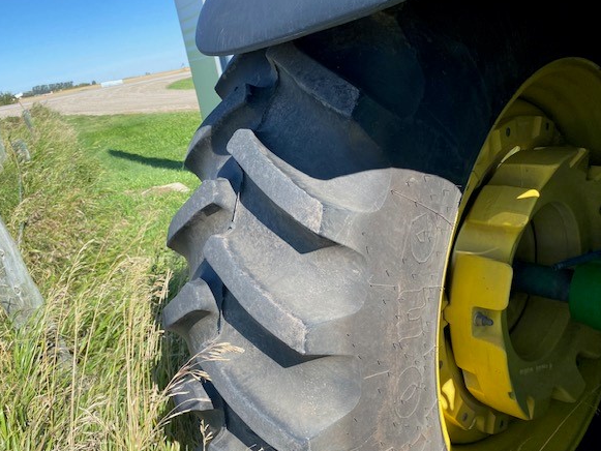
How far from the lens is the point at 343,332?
28.8 inches

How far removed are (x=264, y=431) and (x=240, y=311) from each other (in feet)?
0.60

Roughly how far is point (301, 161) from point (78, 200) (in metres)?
3.04

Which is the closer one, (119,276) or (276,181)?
(276,181)

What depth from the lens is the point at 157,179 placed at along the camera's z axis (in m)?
5.54

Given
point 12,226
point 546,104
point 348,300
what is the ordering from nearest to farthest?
point 348,300, point 546,104, point 12,226

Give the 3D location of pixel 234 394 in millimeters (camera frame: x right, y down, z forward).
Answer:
(-103, 263, 834)

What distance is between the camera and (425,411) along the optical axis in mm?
843

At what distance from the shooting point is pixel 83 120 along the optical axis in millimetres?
13733

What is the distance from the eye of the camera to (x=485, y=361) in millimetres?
979

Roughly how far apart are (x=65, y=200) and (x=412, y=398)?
308 cm

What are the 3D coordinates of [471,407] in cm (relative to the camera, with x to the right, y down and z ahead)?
(34, 36, 107)

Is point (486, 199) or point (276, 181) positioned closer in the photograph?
point (276, 181)

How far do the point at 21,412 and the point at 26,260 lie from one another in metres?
1.38

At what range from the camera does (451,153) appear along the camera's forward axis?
31.5 inches

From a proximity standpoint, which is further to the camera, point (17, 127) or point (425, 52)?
point (17, 127)

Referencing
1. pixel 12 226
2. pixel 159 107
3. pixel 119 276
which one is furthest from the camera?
pixel 159 107

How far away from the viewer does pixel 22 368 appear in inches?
64.2

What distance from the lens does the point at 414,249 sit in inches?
30.5

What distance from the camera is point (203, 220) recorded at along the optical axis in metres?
0.93

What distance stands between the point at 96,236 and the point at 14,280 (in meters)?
1.08

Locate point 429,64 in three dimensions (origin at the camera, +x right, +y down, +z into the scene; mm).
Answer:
(188, -234, 778)

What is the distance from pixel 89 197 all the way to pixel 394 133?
3.44 m
